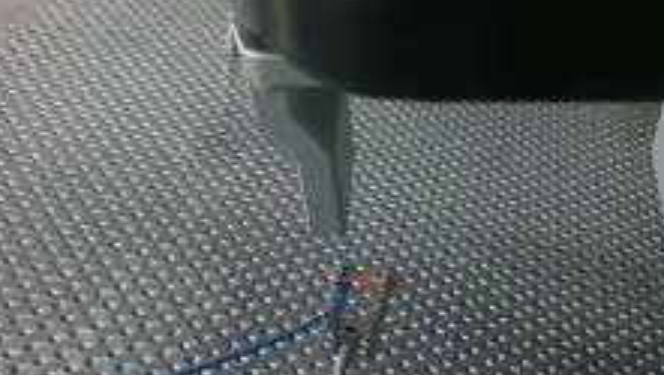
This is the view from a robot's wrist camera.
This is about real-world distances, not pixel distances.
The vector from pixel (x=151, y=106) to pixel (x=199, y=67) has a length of 90 millimetres.
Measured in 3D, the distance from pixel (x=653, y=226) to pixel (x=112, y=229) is 484 millimetres.
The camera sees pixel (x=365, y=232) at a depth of 768 millimetres.
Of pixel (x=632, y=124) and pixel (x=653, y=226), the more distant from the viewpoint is pixel (x=632, y=124).
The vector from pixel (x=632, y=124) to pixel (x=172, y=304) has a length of 569 millimetres.
